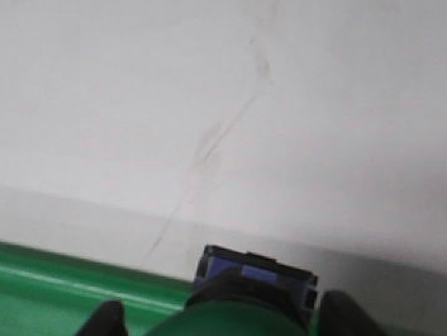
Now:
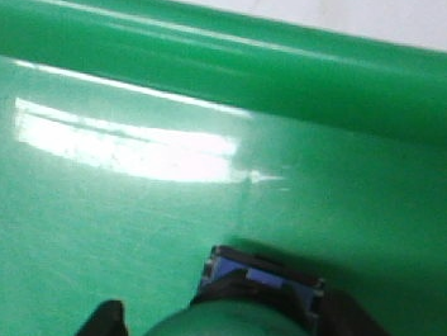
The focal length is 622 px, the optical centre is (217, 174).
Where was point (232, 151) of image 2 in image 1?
out of view
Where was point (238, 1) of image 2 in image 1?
[135, 256]
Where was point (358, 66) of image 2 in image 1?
hidden
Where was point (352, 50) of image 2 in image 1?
hidden
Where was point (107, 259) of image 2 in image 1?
out of view
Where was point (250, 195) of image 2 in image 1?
out of view
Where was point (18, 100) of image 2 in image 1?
out of view
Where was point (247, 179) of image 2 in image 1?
out of view
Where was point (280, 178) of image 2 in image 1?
out of view
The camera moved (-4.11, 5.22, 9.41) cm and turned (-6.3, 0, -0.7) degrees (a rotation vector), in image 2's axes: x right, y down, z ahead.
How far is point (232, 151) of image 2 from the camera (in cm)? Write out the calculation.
In image 1: out of view, so can't triangulate
Depth ≈ 17.5 cm
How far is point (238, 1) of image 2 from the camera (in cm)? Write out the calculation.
In image 1: (135, 256)
Lens distortion: small
With the camera's turn undone = (135, 256) rotated by (6.3, 0, 0.7) degrees = (135, 186)
Shift in y = 186 - 1 = 185 px
Pixels from centre = 186 - 174 = 12 px
Depth = (focal length × move down - pixels from centre × move ahead) / shift = (622 × 5.22 - 12 × 9.41) / 185 = (3246.84 - 112.92) / 185 = 3133.92 / 185 = 16.9 cm
